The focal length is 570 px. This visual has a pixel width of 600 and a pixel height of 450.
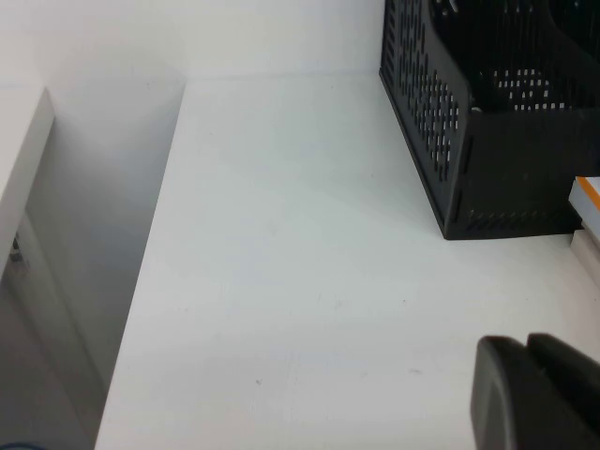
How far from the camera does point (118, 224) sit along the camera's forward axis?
0.67 m

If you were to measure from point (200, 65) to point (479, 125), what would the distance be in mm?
328

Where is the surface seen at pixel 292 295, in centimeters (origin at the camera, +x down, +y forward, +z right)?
(3.5, 33.6, -0.2)

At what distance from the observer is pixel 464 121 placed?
1.079 feet

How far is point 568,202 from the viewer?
37.1 centimetres

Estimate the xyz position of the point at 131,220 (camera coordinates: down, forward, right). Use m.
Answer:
(-0.020, 0.670, -0.194)

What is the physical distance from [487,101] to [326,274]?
0.28 metres

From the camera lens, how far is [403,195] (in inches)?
16.57

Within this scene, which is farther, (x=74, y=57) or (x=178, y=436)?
(x=74, y=57)

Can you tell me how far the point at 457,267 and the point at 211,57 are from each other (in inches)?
13.20

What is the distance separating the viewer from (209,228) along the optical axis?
0.38 meters

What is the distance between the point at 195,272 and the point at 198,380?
81mm

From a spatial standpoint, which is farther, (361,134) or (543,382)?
(361,134)

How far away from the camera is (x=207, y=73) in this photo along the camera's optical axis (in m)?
0.57

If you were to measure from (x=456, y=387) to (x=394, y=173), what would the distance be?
0.20 metres

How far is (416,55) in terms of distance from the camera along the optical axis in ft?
1.41

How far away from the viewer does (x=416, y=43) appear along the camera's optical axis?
0.43 m

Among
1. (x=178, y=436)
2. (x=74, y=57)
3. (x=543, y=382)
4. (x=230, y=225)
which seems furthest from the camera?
(x=74, y=57)

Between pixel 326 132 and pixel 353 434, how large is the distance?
0.941 feet

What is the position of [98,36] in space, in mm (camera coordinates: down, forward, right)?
(-189, 538, -186)

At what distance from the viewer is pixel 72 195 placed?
0.64m

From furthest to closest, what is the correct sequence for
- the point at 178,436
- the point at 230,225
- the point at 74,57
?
the point at 74,57 → the point at 230,225 → the point at 178,436
